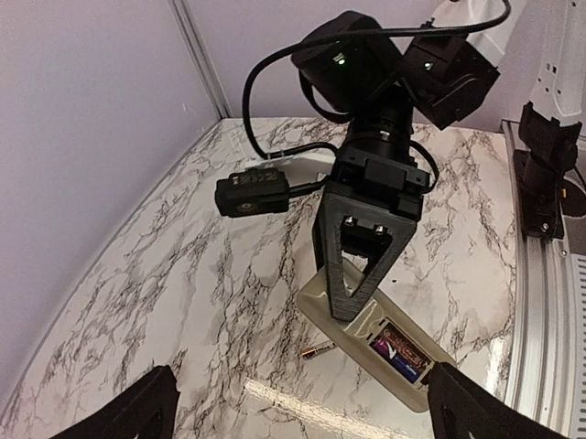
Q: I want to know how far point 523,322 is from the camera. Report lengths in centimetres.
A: 28.5 centimetres
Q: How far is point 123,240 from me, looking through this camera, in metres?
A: 0.561 metres
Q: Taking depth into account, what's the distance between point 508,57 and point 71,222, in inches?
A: 36.0 inches
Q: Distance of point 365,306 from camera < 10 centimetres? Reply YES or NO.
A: NO
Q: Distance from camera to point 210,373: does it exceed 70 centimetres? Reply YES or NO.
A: NO
